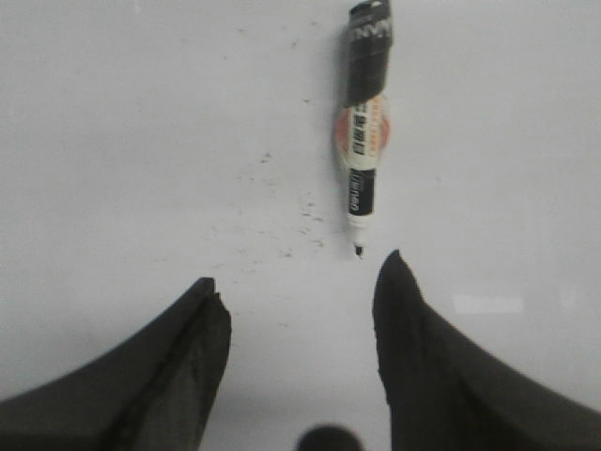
Compared with point (x=410, y=106), is point (x=90, y=211) closer to the camera?
No.
Compared with point (x=34, y=406), is point (x=197, y=40) closer to the camera?
No.
Could you estimate how far point (x=216, y=163) is from the camera in cm?
27.4 cm.
At what distance from the camera does point (x=48, y=66) appear in cm?
25.4 cm.
Depth estimate for point (x=262, y=227), please. [cm]
29.1 cm.
